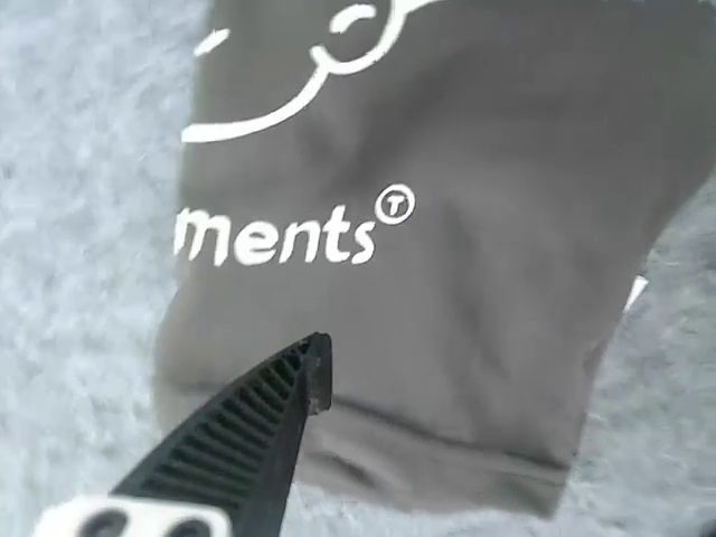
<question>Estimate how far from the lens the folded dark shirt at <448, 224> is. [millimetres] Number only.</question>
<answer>163</answer>
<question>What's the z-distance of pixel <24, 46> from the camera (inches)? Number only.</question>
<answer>6.8</answer>
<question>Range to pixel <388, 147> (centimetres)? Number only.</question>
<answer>15.9</answer>
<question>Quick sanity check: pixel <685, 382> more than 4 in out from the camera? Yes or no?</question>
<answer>Yes.</answer>
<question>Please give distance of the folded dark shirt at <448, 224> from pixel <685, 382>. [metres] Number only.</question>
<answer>0.106</answer>
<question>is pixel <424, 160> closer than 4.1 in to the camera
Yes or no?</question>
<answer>No.</answer>
